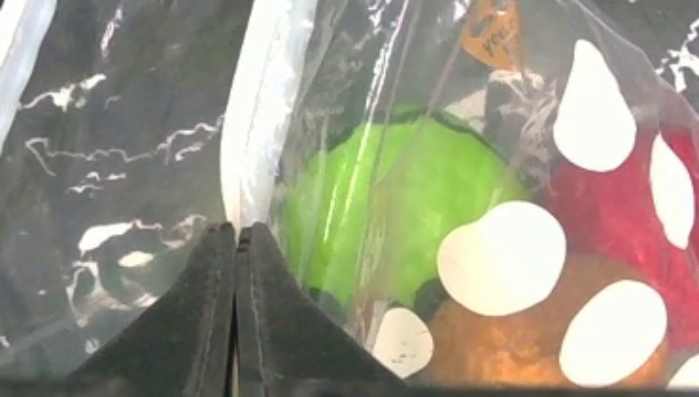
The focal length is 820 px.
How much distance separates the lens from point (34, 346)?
1.154 feet

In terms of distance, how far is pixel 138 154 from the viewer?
34.8 centimetres

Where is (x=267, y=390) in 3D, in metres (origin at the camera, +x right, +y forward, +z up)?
(-0.008, 0.078, -0.018)

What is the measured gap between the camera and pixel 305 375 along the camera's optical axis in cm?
8.3

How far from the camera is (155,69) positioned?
1.136 feet

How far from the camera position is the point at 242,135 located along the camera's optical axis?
14.7 centimetres

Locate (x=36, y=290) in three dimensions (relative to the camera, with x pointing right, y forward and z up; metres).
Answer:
(-0.137, 0.350, -0.041)

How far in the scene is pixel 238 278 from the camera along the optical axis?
114 mm

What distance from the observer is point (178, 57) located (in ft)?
1.132

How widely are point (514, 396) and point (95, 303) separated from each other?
0.337 metres

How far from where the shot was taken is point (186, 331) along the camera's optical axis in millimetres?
93

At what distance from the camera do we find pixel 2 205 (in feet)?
1.151

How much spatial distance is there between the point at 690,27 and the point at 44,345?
0.962 feet

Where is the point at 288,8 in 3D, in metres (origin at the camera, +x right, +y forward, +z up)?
(-0.011, 0.141, 0.033)
